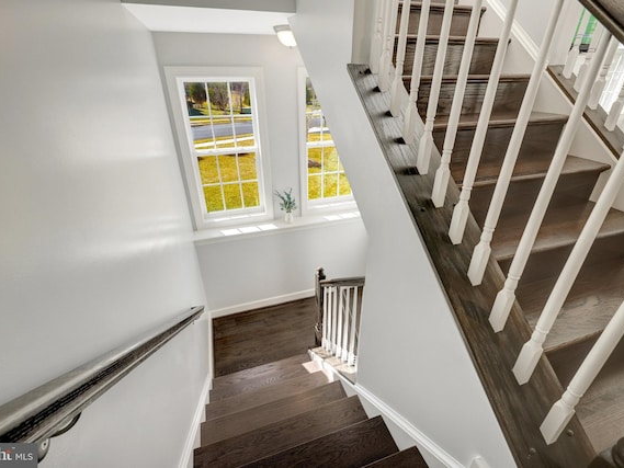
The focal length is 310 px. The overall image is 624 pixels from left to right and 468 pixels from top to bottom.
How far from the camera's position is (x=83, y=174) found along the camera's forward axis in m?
1.00

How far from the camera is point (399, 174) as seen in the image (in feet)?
3.45

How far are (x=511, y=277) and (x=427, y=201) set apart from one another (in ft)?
1.16

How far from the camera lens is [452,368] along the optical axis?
953mm

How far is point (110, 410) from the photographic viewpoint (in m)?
0.96

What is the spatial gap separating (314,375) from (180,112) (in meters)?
2.73

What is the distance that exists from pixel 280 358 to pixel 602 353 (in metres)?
2.97

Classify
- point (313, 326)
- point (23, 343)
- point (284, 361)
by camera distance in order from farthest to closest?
point (313, 326) > point (284, 361) > point (23, 343)

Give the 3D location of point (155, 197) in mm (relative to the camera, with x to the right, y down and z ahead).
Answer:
(-979, -226, 1912)

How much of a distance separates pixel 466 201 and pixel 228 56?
110 inches

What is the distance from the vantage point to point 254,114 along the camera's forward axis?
125 inches

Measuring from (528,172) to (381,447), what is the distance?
1418mm

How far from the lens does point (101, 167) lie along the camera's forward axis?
1150 millimetres

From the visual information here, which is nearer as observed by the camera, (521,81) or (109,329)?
(109,329)

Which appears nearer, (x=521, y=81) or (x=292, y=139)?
(x=521, y=81)

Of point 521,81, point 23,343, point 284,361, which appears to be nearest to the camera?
point 23,343

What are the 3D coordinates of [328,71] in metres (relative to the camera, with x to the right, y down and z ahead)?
(0.07, -0.73, 1.38)

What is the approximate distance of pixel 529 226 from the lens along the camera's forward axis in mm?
687

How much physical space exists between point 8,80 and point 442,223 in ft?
3.95

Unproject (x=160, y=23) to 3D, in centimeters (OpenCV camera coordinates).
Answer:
(-102, -142, 207)

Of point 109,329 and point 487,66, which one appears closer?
point 109,329

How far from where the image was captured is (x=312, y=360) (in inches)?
118

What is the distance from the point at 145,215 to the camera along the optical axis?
1.63 meters
